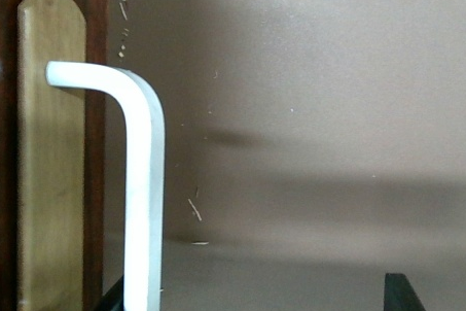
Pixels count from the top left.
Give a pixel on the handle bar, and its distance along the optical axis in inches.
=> <142, 209>, 4.7 inches
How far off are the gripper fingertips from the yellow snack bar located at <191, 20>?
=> I can't answer that: there isn't a yellow snack bar in the photo.
